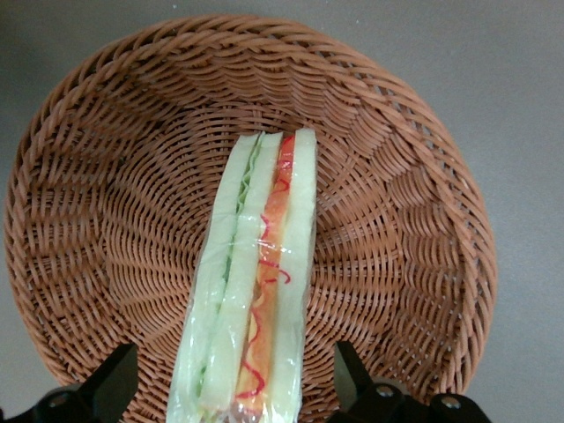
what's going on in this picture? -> a plastic-wrapped sandwich with pale green bread and a red and orange filling sits in a round brown wicker basket on a grey surface.
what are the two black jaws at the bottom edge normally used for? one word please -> gripping
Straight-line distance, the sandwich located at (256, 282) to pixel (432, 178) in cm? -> Close to 9.7 centimeters.
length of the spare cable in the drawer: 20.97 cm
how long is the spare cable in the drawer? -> the spare cable in the drawer is 20.97 cm long.
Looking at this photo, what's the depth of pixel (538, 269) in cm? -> That's 22.1 centimeters.
